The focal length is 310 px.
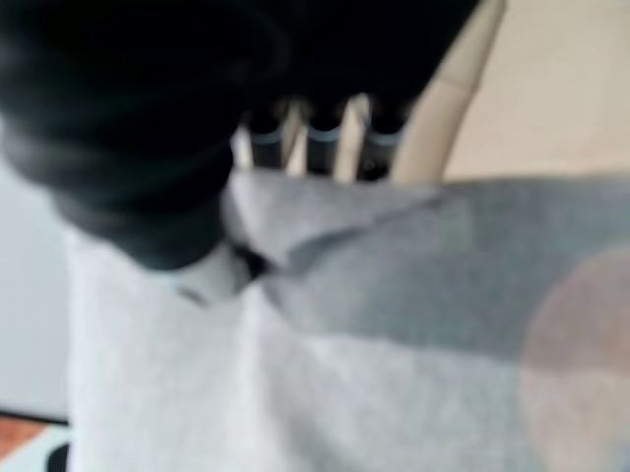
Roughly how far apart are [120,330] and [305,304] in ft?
0.213

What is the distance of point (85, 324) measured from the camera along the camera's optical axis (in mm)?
109

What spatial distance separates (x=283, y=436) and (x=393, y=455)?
3.7 centimetres

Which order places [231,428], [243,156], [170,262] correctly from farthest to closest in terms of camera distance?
[243,156] > [231,428] > [170,262]

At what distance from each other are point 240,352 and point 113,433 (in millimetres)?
48

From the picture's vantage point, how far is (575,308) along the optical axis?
109 millimetres

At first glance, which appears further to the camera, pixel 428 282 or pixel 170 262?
pixel 428 282

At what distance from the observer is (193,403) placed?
105mm

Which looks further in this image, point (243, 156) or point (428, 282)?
point (243, 156)

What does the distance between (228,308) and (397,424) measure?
0.228ft

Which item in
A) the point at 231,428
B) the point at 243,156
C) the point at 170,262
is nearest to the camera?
the point at 170,262

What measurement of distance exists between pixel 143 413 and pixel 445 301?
0.359 feet

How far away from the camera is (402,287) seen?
0.109 meters

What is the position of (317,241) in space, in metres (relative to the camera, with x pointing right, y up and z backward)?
(0.006, 0.004, -0.113)

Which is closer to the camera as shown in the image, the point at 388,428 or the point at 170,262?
the point at 170,262

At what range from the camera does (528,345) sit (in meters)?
0.108

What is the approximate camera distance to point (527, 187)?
11.1 centimetres

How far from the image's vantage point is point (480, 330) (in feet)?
0.354

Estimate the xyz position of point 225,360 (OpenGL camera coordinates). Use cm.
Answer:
(-2.6, -3.8, -10.8)

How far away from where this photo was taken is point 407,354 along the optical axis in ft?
0.351

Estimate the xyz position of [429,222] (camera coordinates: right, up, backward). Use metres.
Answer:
(0.047, 0.010, -0.112)

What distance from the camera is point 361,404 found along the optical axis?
0.346 ft

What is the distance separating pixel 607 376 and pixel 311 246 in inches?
4.31
